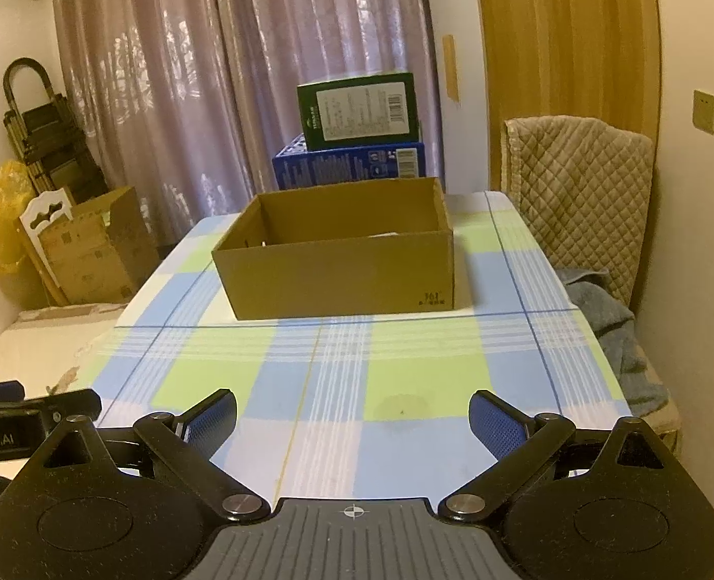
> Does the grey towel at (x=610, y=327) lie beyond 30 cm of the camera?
Yep
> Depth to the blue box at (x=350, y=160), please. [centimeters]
Approximately 66.4 cm.
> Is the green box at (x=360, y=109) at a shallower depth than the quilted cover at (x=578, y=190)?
Yep
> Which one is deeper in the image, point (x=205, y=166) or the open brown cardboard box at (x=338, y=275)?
Point (x=205, y=166) is further away.
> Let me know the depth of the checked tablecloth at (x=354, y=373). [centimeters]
It's about 47.1 cm away.
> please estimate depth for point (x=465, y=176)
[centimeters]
It's 115.0 cm away.
